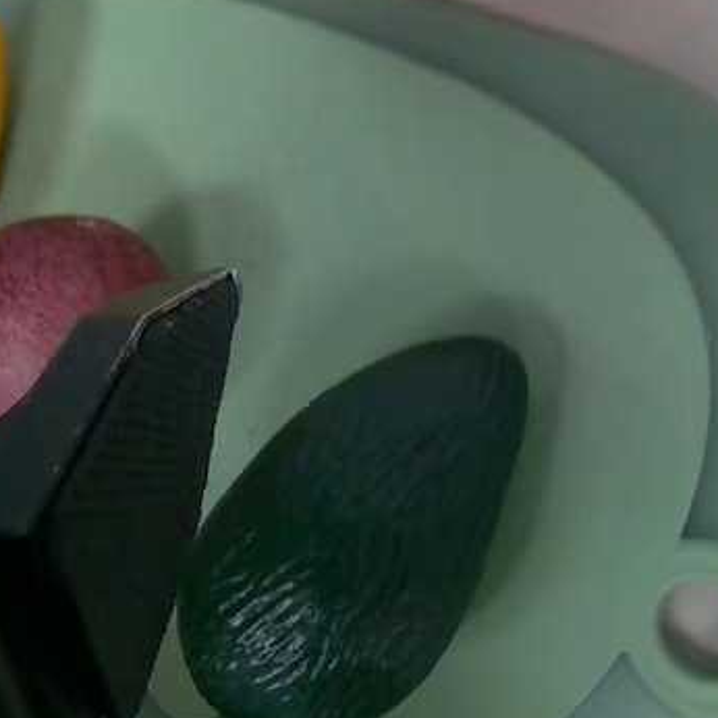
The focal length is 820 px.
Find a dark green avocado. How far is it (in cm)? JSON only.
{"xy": [333, 571], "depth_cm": 14.8}
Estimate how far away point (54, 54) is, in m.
0.278
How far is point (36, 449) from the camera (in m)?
0.060
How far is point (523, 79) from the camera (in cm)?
20.3
